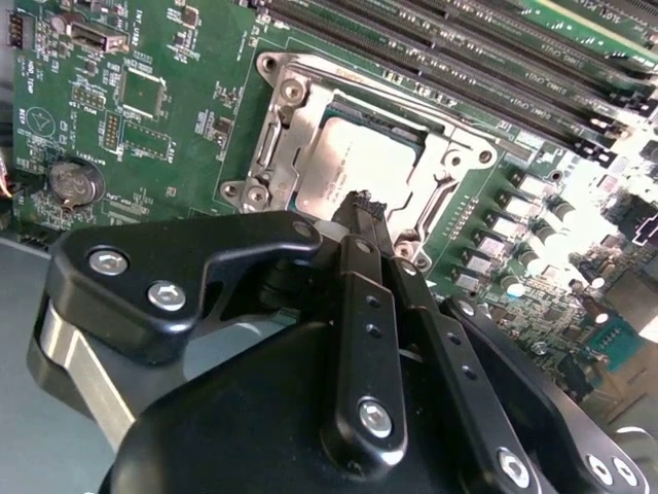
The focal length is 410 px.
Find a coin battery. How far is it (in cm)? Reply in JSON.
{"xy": [75, 184], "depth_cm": 17.7}
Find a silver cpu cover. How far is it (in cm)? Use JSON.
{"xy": [437, 180], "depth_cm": 16.9}
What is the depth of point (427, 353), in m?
0.091
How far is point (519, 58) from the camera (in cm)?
14.7
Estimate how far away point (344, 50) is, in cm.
15.0
